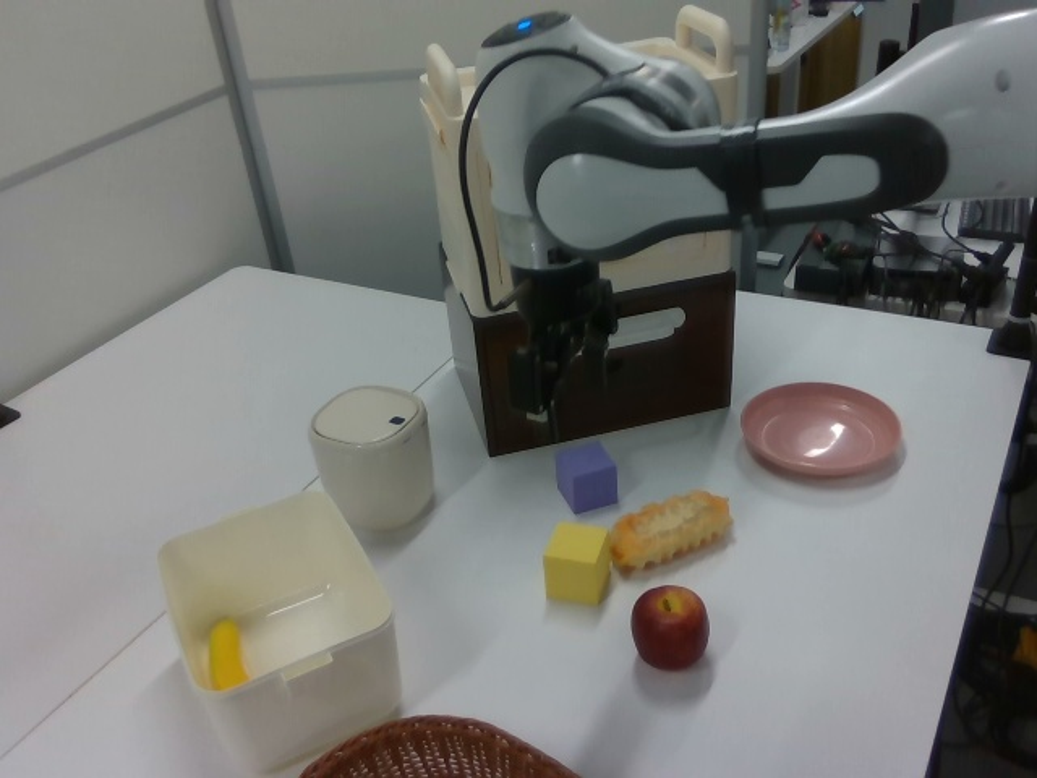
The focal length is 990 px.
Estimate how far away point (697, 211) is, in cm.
61.3
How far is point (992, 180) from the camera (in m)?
0.579
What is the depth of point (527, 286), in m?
0.806
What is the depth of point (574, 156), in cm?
61.7
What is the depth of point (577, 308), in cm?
81.1
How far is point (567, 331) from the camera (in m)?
0.847
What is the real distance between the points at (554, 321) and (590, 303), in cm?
3.3
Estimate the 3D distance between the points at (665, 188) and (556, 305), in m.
0.212
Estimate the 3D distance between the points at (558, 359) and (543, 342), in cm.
2.7
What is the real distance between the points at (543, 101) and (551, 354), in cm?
22.0
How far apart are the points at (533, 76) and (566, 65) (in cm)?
2.4
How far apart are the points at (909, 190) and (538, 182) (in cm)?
22.4
